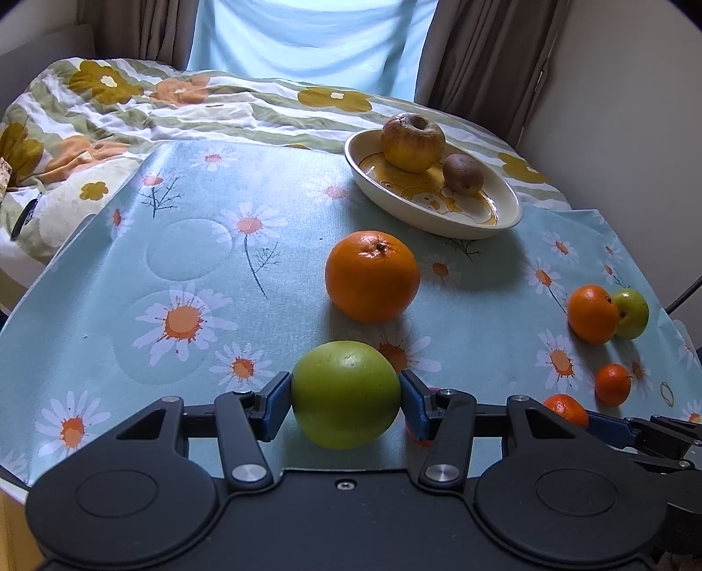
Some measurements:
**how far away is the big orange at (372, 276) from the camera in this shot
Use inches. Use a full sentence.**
The camera is separated from the big orange at (372, 276) by 7.3 inches.

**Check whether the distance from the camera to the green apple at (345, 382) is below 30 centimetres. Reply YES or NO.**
YES

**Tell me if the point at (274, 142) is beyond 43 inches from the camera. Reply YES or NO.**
NO

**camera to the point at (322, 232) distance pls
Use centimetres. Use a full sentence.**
In camera coordinates, the point at (322, 232) has a depth of 26.4 centimetres.

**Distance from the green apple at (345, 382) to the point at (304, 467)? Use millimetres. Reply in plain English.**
Straight-line distance, the point at (304, 467) to the green apple at (345, 382): 61 millimetres.

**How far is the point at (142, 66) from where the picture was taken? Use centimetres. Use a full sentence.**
The estimated depth of the point at (142, 66) from the camera is 91.2 centimetres.

